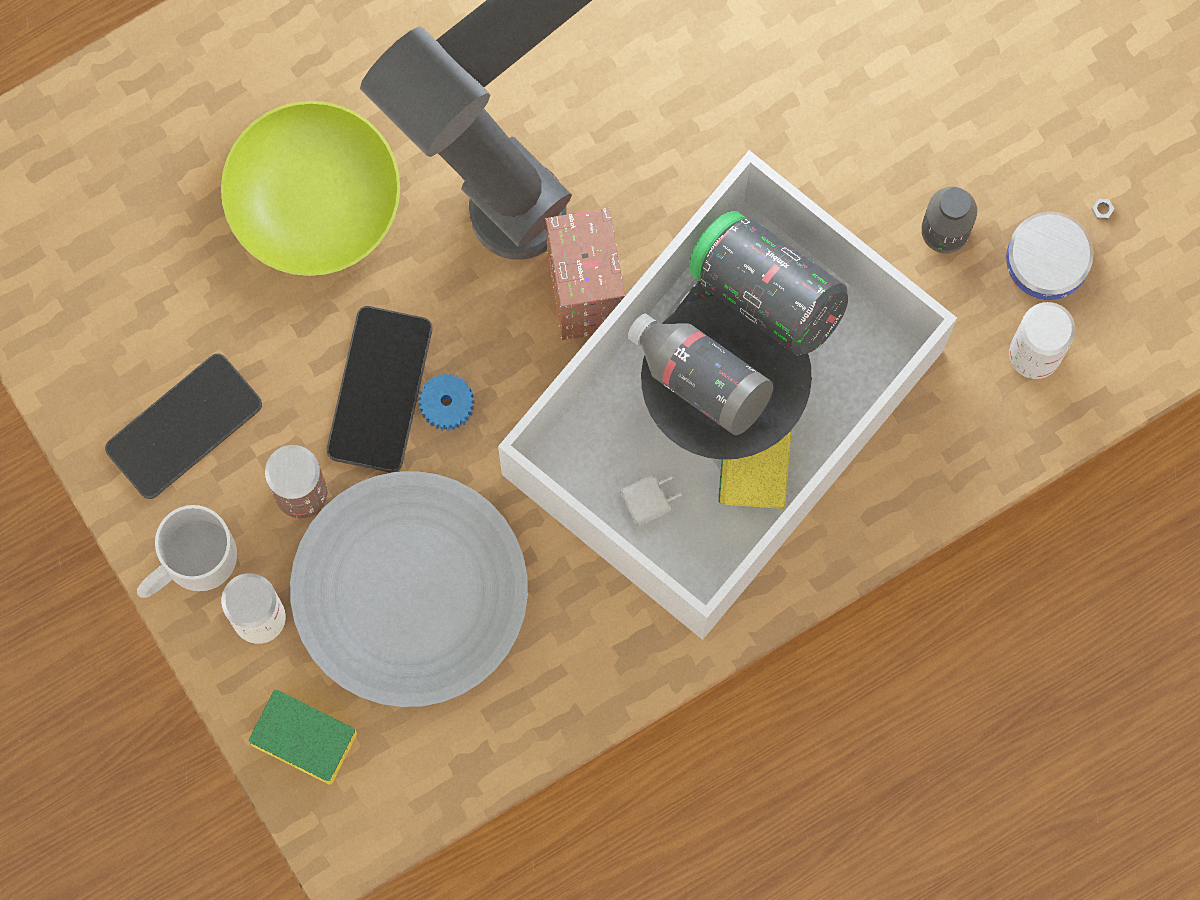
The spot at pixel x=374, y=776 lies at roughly 14.3ft from the camera.
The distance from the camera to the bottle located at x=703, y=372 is 13.9ft.
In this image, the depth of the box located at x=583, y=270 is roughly 14.0ft.
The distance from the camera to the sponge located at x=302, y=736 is 14.1ft.
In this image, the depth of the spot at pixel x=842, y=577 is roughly 14.4ft.
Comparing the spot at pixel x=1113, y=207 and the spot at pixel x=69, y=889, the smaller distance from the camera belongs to the spot at pixel x=1113, y=207.
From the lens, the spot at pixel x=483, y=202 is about 14.2ft away.
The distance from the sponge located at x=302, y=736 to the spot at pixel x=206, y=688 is 0.4ft.
